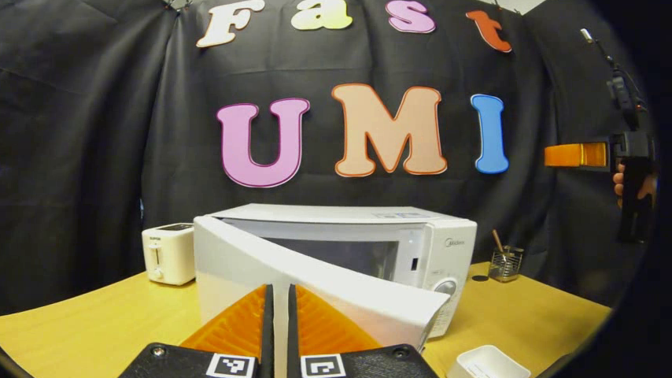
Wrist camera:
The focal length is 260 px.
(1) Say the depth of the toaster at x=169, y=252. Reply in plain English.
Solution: The depth is 456 mm.
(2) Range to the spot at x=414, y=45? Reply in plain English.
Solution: The camera is 694 mm from the spot at x=414, y=45.
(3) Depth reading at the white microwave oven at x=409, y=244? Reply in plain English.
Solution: 297 mm, roughly.
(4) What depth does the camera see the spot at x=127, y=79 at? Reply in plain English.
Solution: About 562 mm from the camera.
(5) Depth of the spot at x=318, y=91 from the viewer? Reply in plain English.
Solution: About 694 mm from the camera.
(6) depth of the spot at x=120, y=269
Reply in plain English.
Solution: The depth is 540 mm.
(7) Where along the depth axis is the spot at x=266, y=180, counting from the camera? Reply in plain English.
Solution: The depth is 709 mm.
